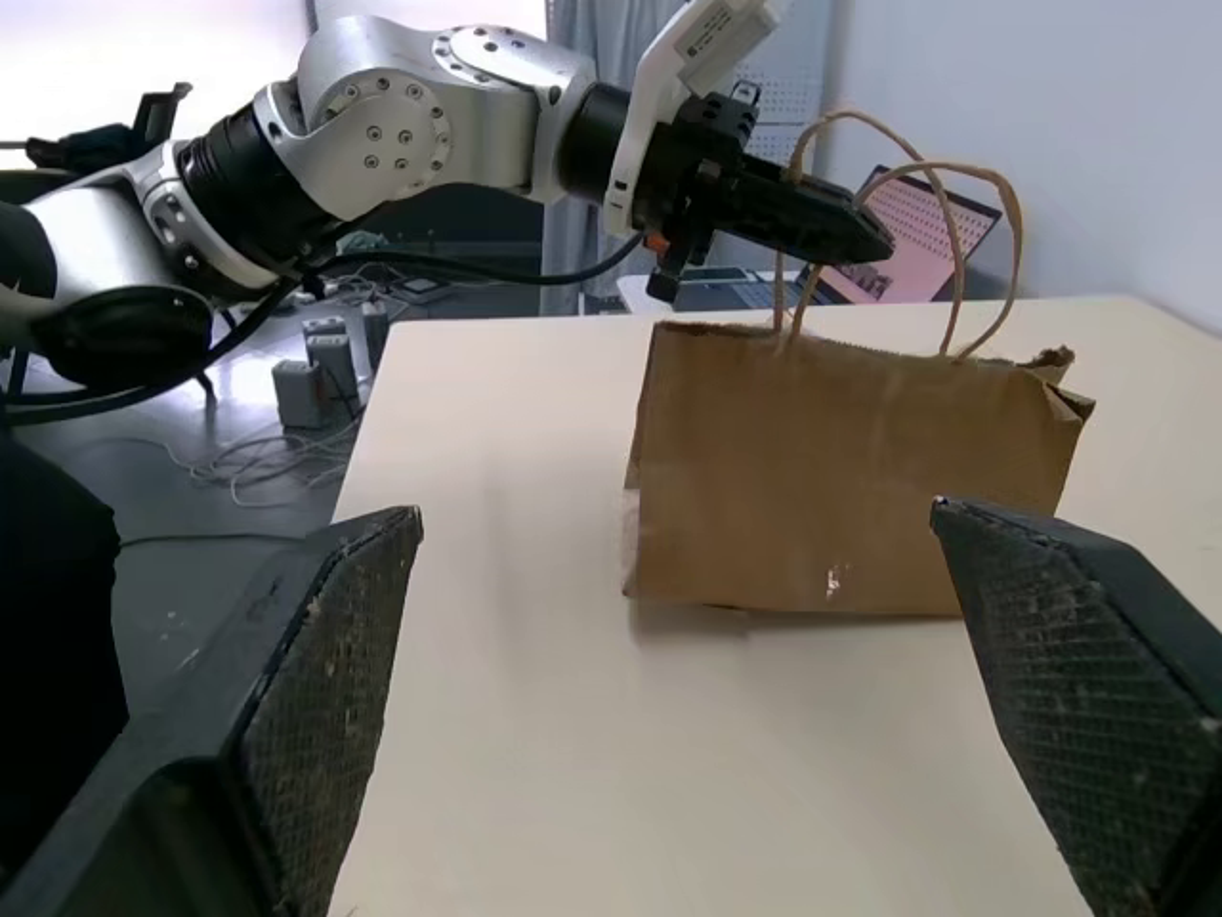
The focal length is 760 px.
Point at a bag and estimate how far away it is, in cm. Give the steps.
Location: (842, 470)
Edge pixels: (632, 442), (1073, 450)
Apparent size = √((1073 − 632)² + (450 − 442)²) = 441 px
Actual size ≈ 19.8 cm
Depth = focal length × actual size ÷ apparent size = 760 × 19.8 ÷ 441 = 34.1 cm
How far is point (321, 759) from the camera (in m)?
0.07
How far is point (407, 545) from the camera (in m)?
0.10
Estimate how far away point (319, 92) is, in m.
0.28
